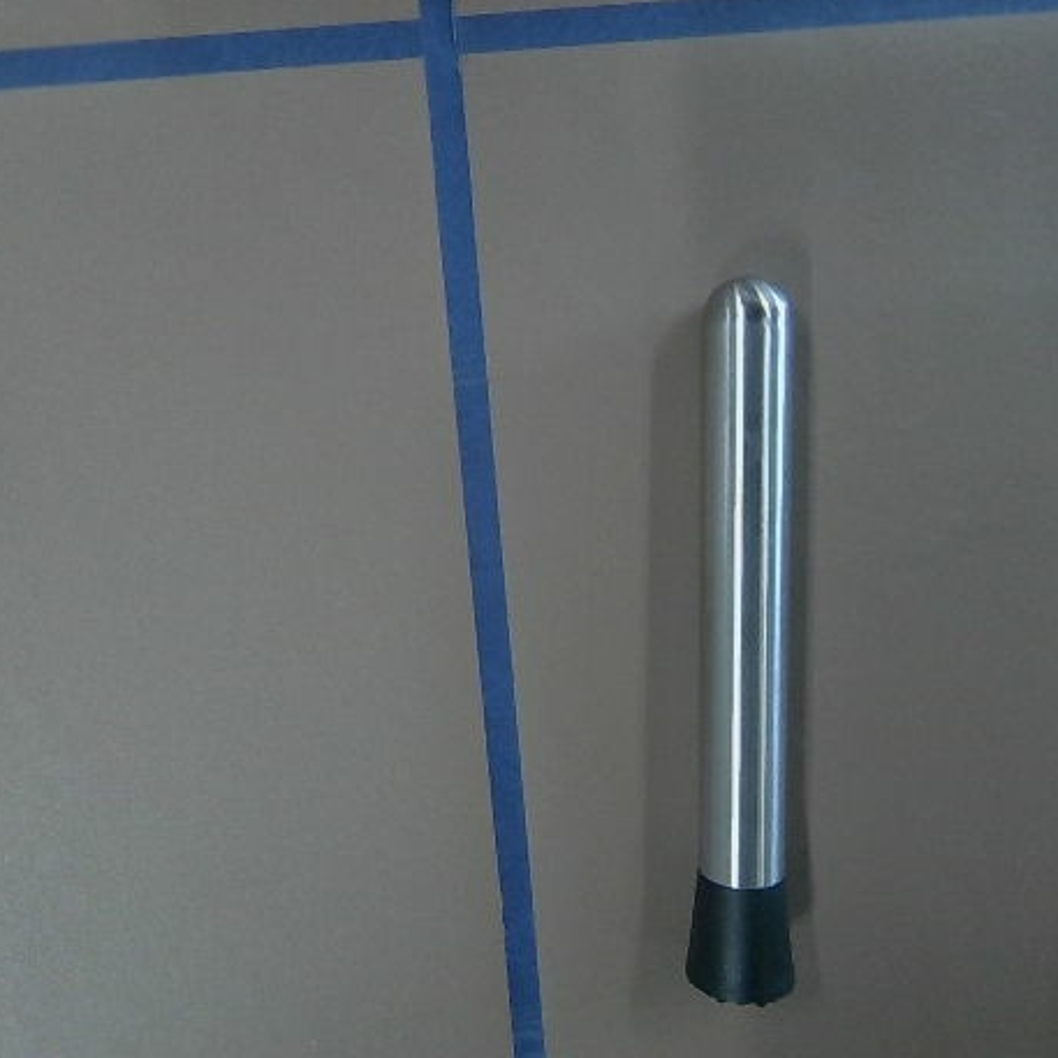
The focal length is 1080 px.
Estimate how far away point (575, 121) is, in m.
0.295
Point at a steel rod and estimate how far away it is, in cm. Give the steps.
Location: (748, 642)
Endpoints: (740, 1003), (748, 281)
Apparent size = √((748 - 740)² + (1003 - 281)²) = 722 px
Physical size ≈ 20.9 cm
Distance from the camera = focal length · physical size / apparent size = 1080 · 20.9 / 722 = 31.3 cm
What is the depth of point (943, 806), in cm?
33.7
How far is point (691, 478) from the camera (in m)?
0.313
